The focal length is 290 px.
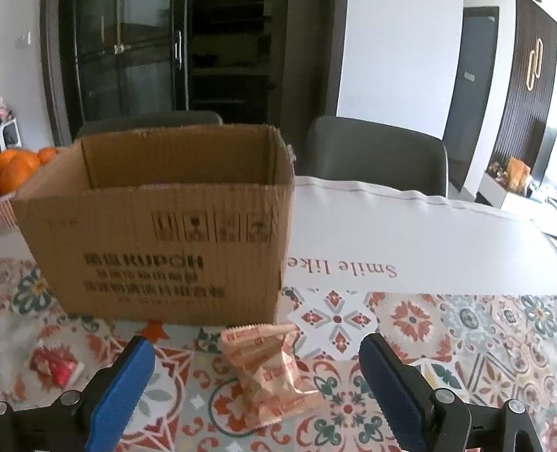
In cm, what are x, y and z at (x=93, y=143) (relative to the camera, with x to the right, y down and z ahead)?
(-21.3, -10.5, 27.6)

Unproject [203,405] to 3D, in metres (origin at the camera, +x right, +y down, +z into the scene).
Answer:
(-0.059, 0.144, 0.192)

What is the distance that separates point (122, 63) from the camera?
1172mm

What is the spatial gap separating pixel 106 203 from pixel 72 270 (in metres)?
0.090

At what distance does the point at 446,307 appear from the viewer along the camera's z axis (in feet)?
0.997

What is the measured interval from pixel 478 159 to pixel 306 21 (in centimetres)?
211.6

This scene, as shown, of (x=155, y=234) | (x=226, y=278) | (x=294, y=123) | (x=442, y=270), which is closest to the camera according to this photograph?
(x=155, y=234)

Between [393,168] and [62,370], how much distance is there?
682 mm

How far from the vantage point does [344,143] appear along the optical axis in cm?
59.6

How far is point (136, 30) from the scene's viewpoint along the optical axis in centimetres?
107.5

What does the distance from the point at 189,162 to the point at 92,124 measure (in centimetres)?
42.8

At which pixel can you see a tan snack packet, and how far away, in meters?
(269, 379), 0.192 meters

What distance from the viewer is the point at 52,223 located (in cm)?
17.3

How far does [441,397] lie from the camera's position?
0.209ft

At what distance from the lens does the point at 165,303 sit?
23.5cm

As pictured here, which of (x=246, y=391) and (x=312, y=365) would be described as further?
(x=312, y=365)

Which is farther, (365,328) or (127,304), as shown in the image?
(365,328)

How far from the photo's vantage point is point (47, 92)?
1083mm
